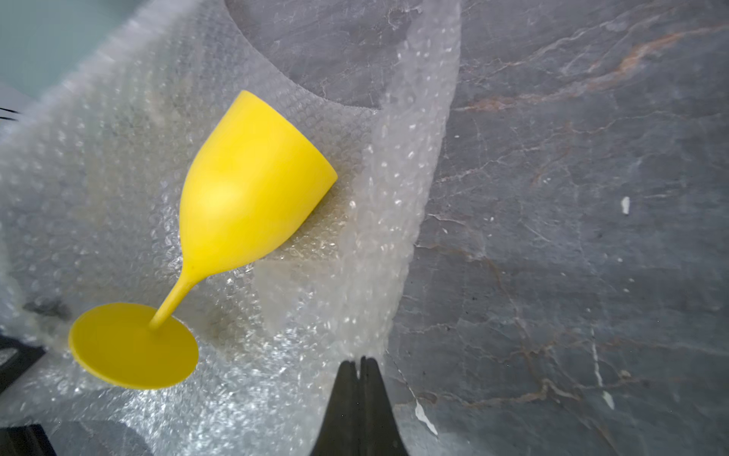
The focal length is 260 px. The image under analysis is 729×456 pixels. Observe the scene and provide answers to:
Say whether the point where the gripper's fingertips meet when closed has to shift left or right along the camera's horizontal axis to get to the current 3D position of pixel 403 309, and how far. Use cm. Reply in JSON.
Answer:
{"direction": "right", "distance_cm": 2.8}

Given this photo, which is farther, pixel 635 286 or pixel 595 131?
pixel 595 131

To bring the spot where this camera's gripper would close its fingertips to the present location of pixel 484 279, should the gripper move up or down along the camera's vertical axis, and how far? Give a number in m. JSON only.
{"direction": "up", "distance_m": 0.022}

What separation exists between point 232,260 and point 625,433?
8.51 inches

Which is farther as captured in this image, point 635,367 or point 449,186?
point 449,186

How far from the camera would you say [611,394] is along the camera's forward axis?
0.384ft

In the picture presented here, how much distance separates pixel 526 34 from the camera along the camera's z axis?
0.610 feet

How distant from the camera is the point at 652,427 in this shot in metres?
0.109

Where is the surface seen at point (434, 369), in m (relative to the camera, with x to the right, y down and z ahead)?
(0.044, 0.076, 0.147)

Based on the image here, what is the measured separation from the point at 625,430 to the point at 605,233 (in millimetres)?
85

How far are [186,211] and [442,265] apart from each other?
0.164 meters

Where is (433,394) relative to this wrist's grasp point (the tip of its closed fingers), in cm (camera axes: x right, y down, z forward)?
(4.2, 3.7, 4.9)

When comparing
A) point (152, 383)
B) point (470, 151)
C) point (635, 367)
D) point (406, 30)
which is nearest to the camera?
point (635, 367)

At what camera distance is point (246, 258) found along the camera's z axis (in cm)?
16.9

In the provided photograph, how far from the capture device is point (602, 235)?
5.32 inches

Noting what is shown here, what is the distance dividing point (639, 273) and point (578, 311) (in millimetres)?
32

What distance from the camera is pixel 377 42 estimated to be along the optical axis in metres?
0.243

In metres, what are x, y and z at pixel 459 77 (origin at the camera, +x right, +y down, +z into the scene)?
(0.079, -0.108, 0.197)

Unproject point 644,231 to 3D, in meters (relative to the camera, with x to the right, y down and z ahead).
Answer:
(0.145, 0.002, 0.129)

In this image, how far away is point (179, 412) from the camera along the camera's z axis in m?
0.193

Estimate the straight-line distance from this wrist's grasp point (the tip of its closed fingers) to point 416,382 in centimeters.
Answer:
7.2

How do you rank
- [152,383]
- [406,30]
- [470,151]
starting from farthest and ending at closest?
[406,30] → [470,151] → [152,383]

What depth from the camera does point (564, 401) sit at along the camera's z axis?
0.122 metres

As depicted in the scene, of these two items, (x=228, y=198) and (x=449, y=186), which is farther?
(x=449, y=186)

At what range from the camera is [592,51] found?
0.164 meters

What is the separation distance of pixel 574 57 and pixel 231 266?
26.1cm

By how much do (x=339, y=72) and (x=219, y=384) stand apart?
10.69 inches
